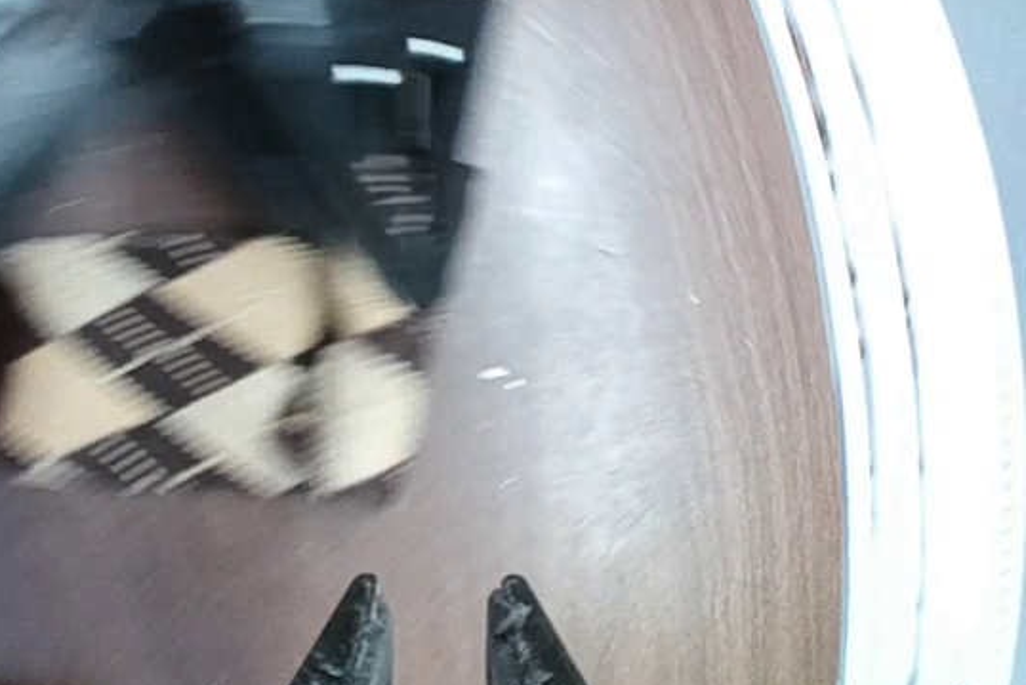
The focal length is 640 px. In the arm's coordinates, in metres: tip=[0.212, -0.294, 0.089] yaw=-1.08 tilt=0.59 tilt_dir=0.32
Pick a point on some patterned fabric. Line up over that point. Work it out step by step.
Patterned fabric: at (193, 361)
Spot straight below the gripper: (406, 504)
Error right in the picture ≈ -0.062 m
Error up in the picture ≈ 0.040 m
Picture right, in the arm's axes = (cos(yaw), sin(yaw)) = (cos(-1.08), sin(-1.08)) = (0.471, -0.882)
Picture up, in the arm's axes = (-sin(yaw), cos(yaw)) = (0.882, 0.471)
Move = error right × picture right + error up × picture up = -0.062 × (0.471, -0.882) + 0.040 × (0.882, 0.471) = (0.006, 0.074) m
Goal = tip + move = (0.212, -0.294) + (0.006, 0.074) = (0.218, -0.220) m
Distance to move = √(0.006² + 0.074²) = 0.074 m
Already lined up (within 0.02 m)? 0.074 ≥ 0.02, so no
